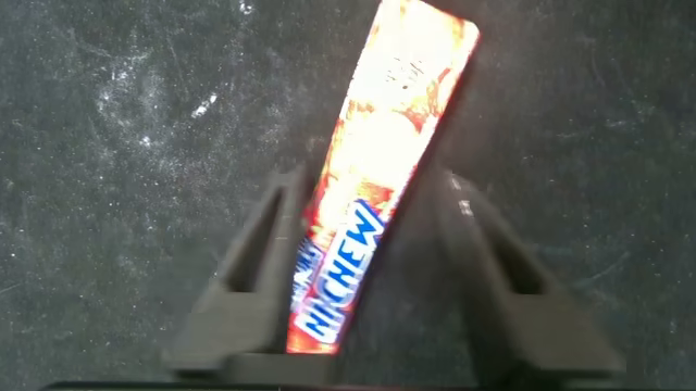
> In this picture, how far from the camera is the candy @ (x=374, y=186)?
107 mm
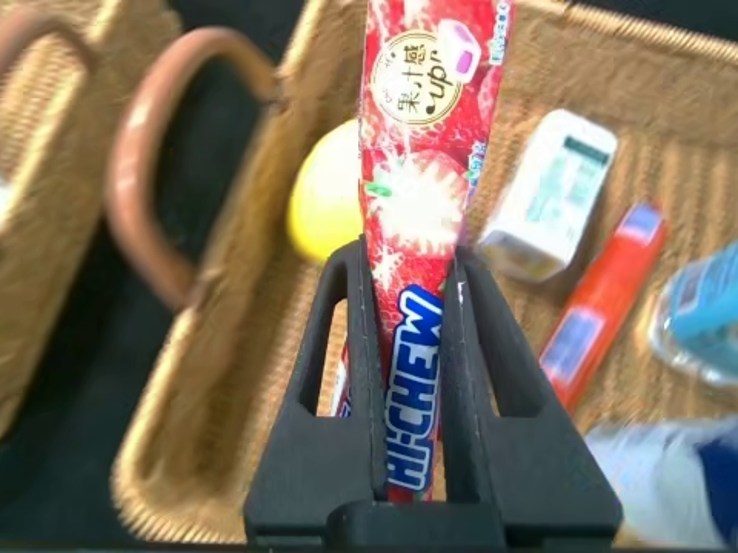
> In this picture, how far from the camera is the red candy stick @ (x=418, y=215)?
98 mm
